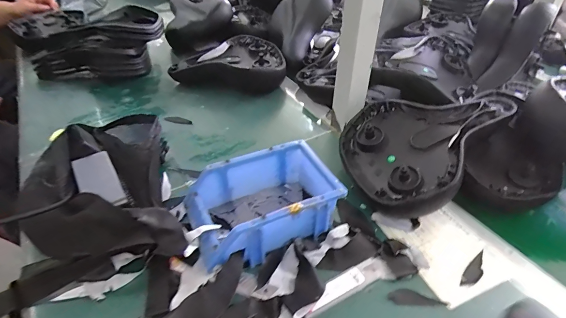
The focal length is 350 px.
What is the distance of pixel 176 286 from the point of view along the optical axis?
39.6 cm

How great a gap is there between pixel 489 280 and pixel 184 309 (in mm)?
351

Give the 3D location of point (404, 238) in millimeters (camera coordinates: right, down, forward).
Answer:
(155, 101, 444)

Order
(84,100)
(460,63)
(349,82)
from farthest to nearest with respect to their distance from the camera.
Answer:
(84,100)
(460,63)
(349,82)

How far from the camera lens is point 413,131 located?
51.8cm

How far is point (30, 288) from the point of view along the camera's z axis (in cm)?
39.1

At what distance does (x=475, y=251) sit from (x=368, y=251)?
0.458 feet

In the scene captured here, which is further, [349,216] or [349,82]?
[349,82]

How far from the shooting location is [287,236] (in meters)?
0.431

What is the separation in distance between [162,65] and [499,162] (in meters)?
0.783

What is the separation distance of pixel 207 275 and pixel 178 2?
0.921 meters

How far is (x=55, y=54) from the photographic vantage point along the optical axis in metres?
0.803

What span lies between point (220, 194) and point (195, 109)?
0.956 feet

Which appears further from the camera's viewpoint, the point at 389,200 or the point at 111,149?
the point at 111,149

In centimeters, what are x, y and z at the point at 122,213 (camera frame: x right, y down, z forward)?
(-18.6, 6.3, 40.2)

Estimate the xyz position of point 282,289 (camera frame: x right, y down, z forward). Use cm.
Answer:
(-0.1, 14.8, 39.4)

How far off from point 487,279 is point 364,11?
1.267 ft

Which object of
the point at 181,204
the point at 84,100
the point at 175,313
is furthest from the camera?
the point at 84,100

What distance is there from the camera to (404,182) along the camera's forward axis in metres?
0.461

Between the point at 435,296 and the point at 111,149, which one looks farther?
the point at 111,149

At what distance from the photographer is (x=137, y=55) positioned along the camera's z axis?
844mm

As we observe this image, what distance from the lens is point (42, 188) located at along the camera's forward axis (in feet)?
1.736

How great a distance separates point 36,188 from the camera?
1.728 feet
